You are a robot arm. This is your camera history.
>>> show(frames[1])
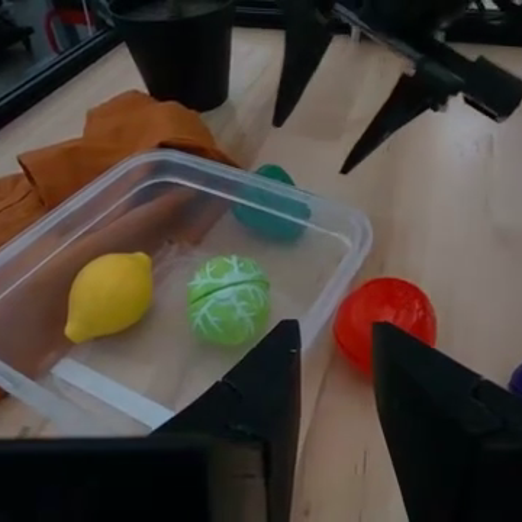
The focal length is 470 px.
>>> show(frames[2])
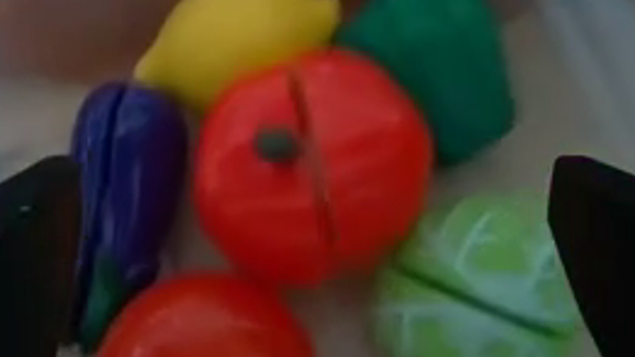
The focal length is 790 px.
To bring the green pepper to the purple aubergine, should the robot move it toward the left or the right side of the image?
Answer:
left
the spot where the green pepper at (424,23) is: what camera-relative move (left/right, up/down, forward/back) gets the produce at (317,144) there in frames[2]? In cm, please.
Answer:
right: 3.1 / up: 3.0 / forward: 2.9
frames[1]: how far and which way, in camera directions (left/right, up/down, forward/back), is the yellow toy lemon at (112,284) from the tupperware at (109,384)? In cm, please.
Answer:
right: 0.2 / up: 5.6 / forward: 0.0
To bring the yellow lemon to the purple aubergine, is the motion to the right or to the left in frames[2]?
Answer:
left
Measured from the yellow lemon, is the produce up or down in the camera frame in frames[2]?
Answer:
down
